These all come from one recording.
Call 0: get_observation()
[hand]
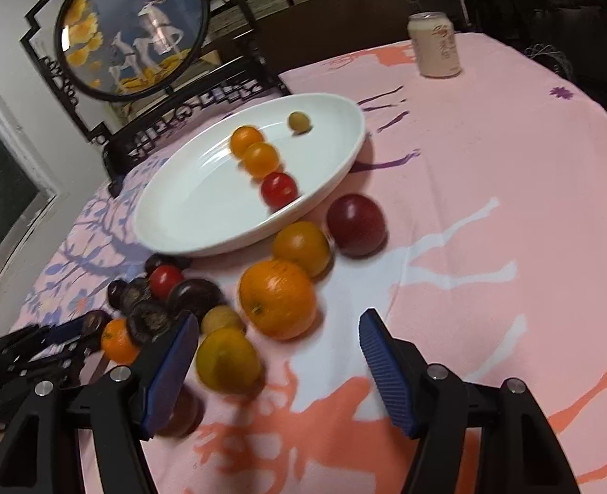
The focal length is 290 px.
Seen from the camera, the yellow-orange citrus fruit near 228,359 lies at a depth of 5.3 inches.
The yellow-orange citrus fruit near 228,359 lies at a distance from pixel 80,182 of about 57.8 inches.
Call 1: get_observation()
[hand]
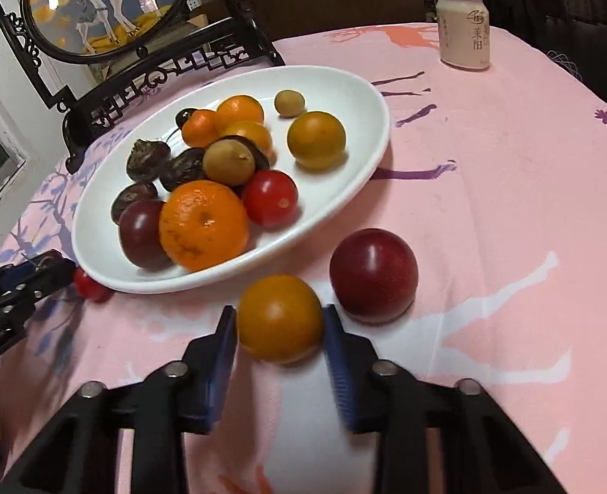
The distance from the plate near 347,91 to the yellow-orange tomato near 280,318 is 7.4 inches.
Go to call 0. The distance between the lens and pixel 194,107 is 18.8 inches.
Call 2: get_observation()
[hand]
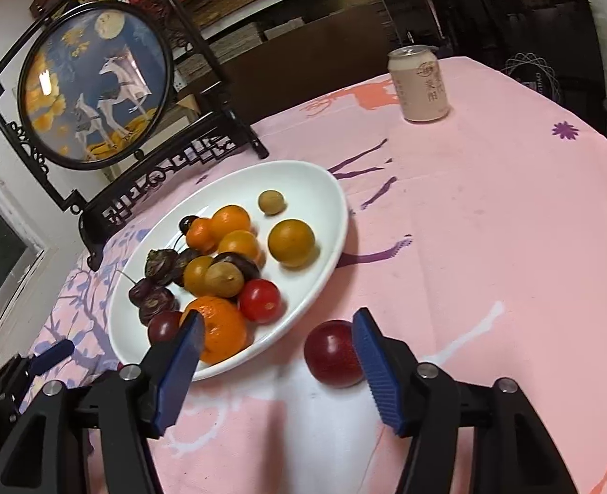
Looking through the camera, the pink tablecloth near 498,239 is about 6.6 inches away.
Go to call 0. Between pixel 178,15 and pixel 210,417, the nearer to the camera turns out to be pixel 210,417.
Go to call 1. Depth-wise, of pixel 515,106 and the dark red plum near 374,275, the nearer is the dark red plum near 374,275.
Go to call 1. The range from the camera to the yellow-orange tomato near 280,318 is 4.1 inches.
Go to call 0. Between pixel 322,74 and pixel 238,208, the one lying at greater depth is pixel 322,74.
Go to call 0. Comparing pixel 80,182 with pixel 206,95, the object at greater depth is pixel 80,182.
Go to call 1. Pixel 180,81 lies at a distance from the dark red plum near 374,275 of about 20.7 inches.
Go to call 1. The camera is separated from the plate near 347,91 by 8.2 inches.
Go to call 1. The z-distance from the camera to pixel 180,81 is 17.4 inches.
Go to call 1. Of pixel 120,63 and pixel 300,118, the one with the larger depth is pixel 120,63.
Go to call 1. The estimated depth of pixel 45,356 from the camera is 5.8 inches.
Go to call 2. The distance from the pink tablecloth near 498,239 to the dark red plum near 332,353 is 5.3 inches.
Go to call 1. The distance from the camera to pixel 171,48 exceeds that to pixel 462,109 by 5.5 inches.
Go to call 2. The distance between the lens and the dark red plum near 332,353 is 5.5 inches.
